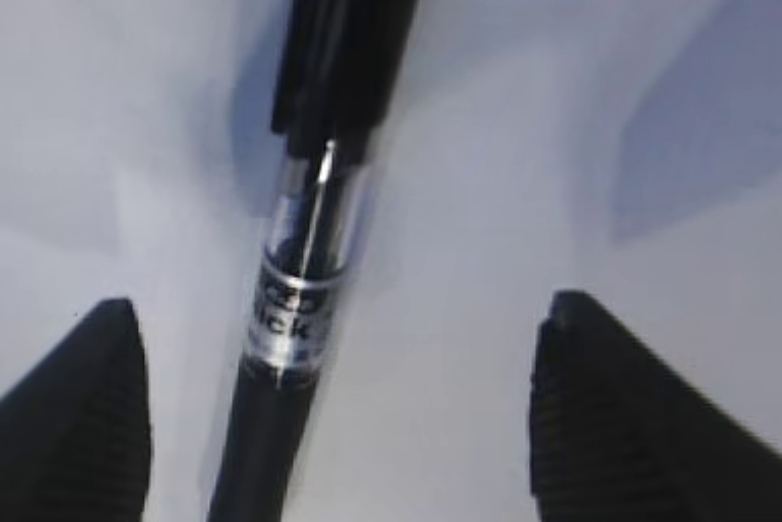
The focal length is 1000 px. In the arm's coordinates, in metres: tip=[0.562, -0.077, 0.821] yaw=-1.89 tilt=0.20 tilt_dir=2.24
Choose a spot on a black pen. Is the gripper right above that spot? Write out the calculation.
Black pen: pixel (337, 135)
Where the gripper would land: (341, 251)
Offset right in the image ≈ -0.001 m
Offset up in the image ≈ 0.018 m
Image right, in the arm's axes = (cos(yaw), sin(yaw)) = (cos(-1.89), sin(-1.89)) = (-0.314, -0.949)
Image up, in the arm's axes = (-sin(yaw), cos(yaw)) = (0.949, -0.314)
Move = offset right × image right + offset up × image up = -0.001 × (-0.314, -0.949) + 0.018 × (0.949, -0.314) = (0.017, -0.005) m
Target = tip + move = (0.562, -0.077) + (0.017, -0.005) = (0.579, -0.082) m
Length of the move = √(0.017² + (-0.005)²) = 0.018 m
Lined up (within 0.02 m)? 0.018 < 0.02, so yes
